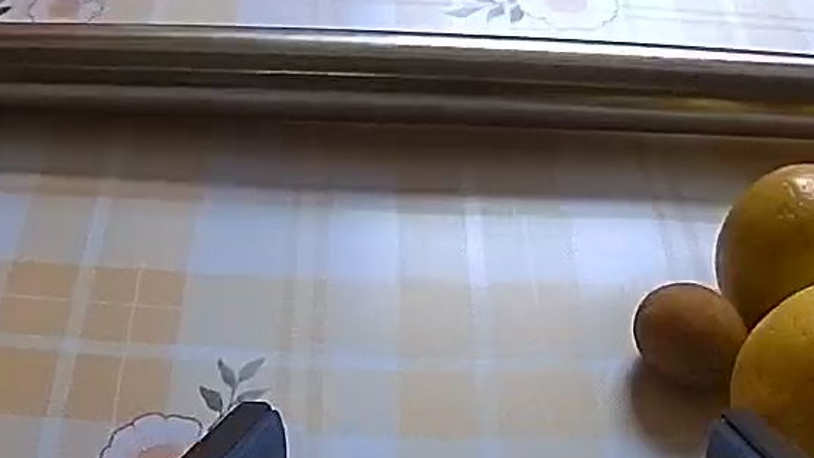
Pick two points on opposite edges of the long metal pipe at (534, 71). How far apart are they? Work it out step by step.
Real span: about 2.6 cm
Edge pixels: (533, 126), (535, 40)
Span in pixels = sqrt((535 - 533)^2 + (126 - 40)^2) = 86 px
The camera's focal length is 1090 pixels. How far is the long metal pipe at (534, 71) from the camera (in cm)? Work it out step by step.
Distance from the camera = focal length * real span / span in pixels = 1090 * 2.6 / 86 = 33.0 cm
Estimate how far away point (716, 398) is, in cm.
27.0
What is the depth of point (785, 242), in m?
0.265
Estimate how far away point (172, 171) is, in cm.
30.6
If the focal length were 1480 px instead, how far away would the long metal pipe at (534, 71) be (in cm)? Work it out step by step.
Distance from the camera = focal length * real span / span in pixels = 1480 * 2.6 / 86 = 44.7 cm
